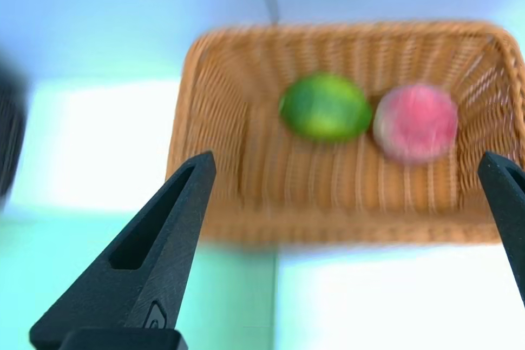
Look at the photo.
### Which is physically smaller: the pink peach, or the orange basket at (226,127)?
[A] the orange basket
[B] the pink peach
B

### To bring the orange basket at (226,127) to the pink peach, should the robot move it toward the left or the right side of the image?
[A] right
[B] left
A

### The green citrus at (325,106) needs to end up where the orange basket at (226,127) is; how far left/right, up/down and forward/back should it go by the camera's axes?
[A] right by 9.8cm; down by 1.2cm; forward by 4.4cm
[B] left by 9.8cm; down by 1.2cm; forward by 4.4cm
B

